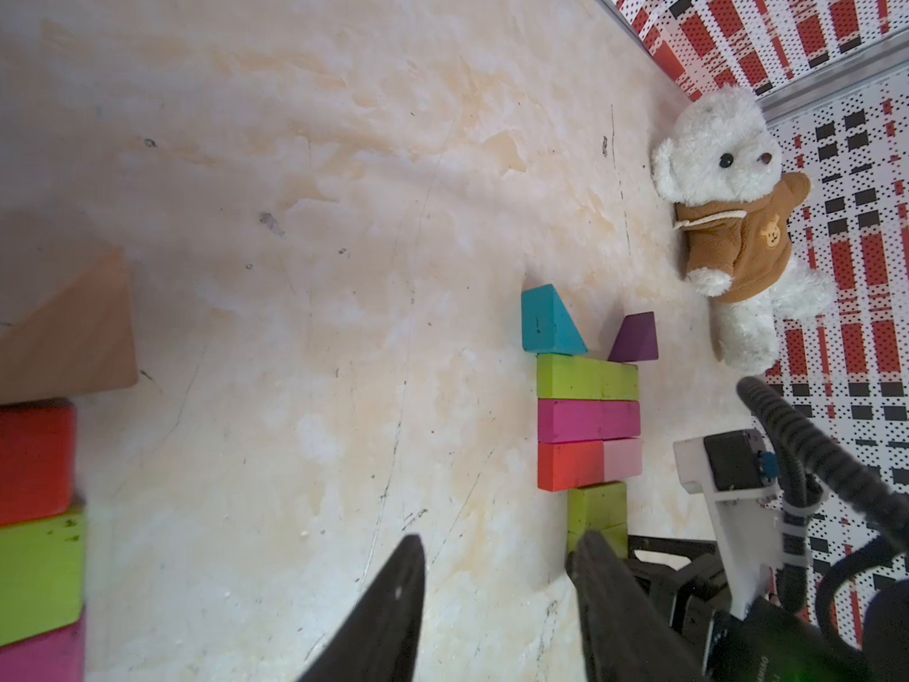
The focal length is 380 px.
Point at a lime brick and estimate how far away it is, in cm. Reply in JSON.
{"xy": [575, 377], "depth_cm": 28.4}
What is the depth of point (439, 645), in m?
0.207
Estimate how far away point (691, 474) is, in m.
0.240
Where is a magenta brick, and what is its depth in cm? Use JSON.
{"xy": [571, 420], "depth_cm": 27.8}
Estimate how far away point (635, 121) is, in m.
0.425
